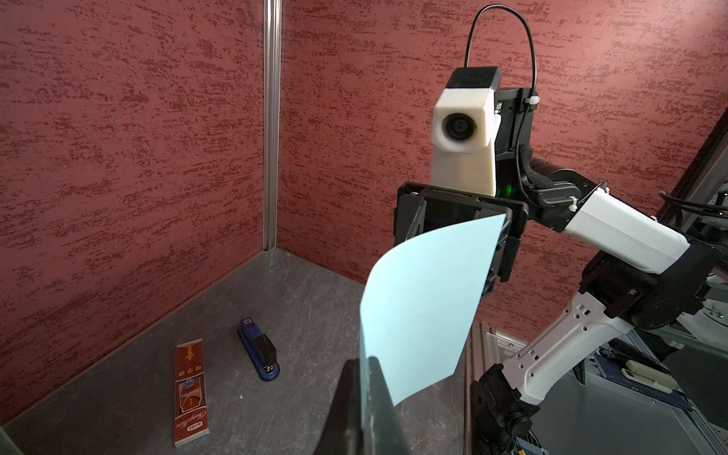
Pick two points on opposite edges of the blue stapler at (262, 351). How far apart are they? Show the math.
Actual size ≈ 14.8 cm
Endpoints: (245, 318), (275, 377)
Apparent size = √((275 − 245)² + (377 − 318)²) = 66 px
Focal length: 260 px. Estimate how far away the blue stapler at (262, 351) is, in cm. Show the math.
Depth = focal length × actual size ÷ apparent size = 260 × 14.8 ÷ 66 = 58.3 cm
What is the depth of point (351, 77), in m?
0.696
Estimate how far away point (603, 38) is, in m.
0.507
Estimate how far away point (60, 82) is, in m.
0.376
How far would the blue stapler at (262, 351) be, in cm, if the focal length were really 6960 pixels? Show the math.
Depth = focal length × actual size ÷ apparent size = 6960 × 14.8 ÷ 66 = 1560.7 cm
